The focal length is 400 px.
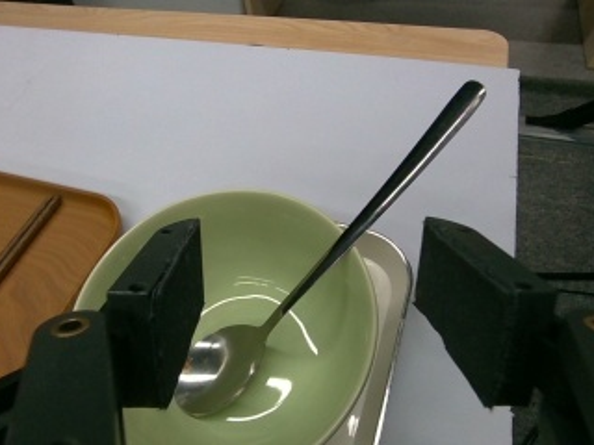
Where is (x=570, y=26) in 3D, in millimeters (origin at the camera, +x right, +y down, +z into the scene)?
(945, -678, 1432)

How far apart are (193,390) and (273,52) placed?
312 millimetres

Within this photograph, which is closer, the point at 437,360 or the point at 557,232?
the point at 437,360

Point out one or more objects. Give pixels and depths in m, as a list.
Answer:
- bowl (257, 241): 0.199 m

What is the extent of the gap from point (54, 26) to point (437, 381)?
578 millimetres

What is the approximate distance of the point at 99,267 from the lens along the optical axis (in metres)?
0.168

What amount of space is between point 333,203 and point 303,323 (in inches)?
3.69

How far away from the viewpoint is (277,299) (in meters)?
0.208

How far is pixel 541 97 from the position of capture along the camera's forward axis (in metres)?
1.232

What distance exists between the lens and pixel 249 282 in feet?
0.690

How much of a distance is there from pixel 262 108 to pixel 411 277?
0.632 ft

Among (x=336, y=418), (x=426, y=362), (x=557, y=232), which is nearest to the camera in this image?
(x=336, y=418)

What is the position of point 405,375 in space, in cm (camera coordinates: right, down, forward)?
(5.3, 7.5, 19.8)

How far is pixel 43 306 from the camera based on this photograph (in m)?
0.231

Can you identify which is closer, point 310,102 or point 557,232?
point 310,102

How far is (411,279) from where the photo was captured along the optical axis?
0.209 meters

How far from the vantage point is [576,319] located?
6.8cm

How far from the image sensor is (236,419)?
0.180 m
